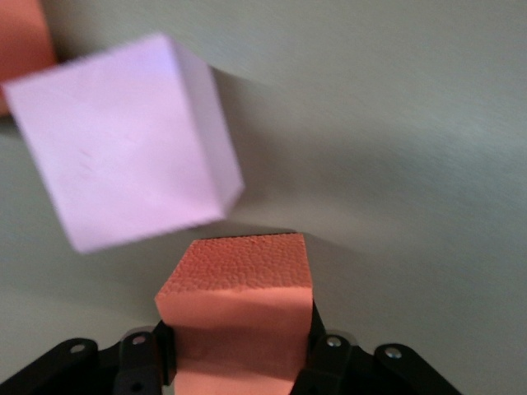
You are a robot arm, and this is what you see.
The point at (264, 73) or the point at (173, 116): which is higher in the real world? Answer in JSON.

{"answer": "point at (173, 116)"}

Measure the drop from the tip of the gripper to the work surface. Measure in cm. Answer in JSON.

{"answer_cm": 2.4}

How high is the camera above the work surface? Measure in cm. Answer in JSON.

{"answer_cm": 16.7}

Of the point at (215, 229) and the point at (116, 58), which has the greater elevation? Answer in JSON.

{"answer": "point at (116, 58)"}

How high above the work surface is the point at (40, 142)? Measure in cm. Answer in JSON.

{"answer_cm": 5.9}

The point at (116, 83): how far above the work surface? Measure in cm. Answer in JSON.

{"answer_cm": 5.8}

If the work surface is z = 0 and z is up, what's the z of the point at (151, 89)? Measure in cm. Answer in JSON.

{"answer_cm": 5.8}

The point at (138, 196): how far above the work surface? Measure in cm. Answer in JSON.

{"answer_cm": 5.9}

